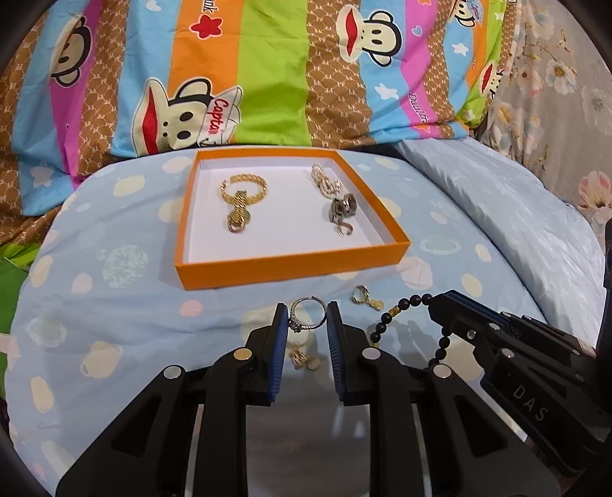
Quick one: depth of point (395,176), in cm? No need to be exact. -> about 39 cm
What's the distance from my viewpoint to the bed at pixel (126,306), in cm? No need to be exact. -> about 15 cm
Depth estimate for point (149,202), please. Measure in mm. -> about 236 mm
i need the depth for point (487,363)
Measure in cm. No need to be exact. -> about 7 cm
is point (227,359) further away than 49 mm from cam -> yes
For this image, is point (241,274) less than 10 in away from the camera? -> yes
